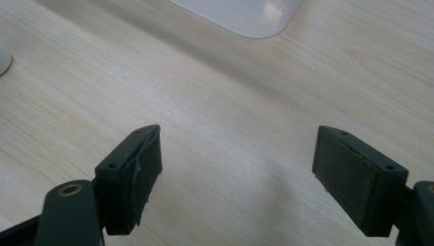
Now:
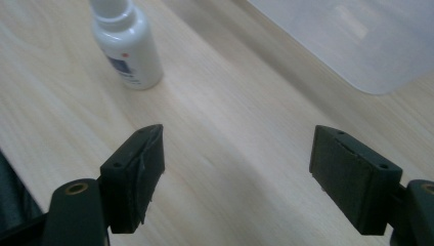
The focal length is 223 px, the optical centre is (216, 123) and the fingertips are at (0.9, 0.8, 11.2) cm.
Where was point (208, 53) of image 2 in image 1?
[71, 31]
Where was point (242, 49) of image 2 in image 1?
[111, 20]
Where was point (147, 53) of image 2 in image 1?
out of view
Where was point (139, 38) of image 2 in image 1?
out of view
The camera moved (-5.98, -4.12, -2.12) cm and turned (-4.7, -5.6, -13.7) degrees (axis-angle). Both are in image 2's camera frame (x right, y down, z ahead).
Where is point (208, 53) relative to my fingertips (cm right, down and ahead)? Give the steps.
Same point in image 1: (71, 31)
Lens distortion: small
Corrected for the turn = (71, 31) rotated by (4.7, 5.6, 13.7) degrees = (122, -15)
Shift in x = 122 − 208 = -86 px
Pixels from centre = 122 − 216 = -94 px
Depth = (focal length × move right − pixels from centre × move ahead) ÷ shift = (223 × (-5.98) − (-94) × (-2.12)) ÷ (-86) = (-1333.54 − 199.28) ÷ (-86) = -1532.82 ÷ (-86) = 17.8 cm
Right of the camera = (x − centre x) × depth ÷ focal length = (208 − 216) × 17.8 ÷ 223 = -0.6 cm
Down from the camera = (y − centre y) × depth ÷ focal length = (53 − 123) × 17.8 ÷ 223 = -5.6 cm
From the fingertips = (right, down, depth) − fingertips = (-0.6, -5.6, 17.8) − (0.9, 0.8, 11.2) = (-1.5, -6.4, 6.6) cm
Between the fingers? no
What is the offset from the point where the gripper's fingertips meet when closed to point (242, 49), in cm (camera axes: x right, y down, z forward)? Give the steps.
Same point in image 1: (111, 20)
Lens distortion: small
Corrected for the turn = (111, 20) rotated by (4.7, 5.6, 13.7) degrees = (162, -19)
Shift in x = 162 − 242 = -80 px
Pixels from centre = 162 − 216 = -54 px
Depth = (focal length × move right − pixels from centre × move ahead) ÷ shift = (223 × (-5.98) − (-54) × (-2.12)) ÷ (-80) = (-1333.54 − 114.48) ÷ (-80) = -1448.02 ÷ (-80) = 18.1 cm
Right of the camera = (x − centre x) × depth ÷ focal length = (242 − 216) × 18.1 ÷ 223 = 2.1 cm
Down from the camera = (y − centre y) × depth ÷ focal length = (49 − 123) × 18.1 ÷ 223 = -6.0 cm
From the fingertips = (right, down, depth) − fingertips = (2.1, -6.0, 18.1) − (0.9, 0.8, 11.2) = (1.2, -6.8, 6.9) cm
Between the fingers? no
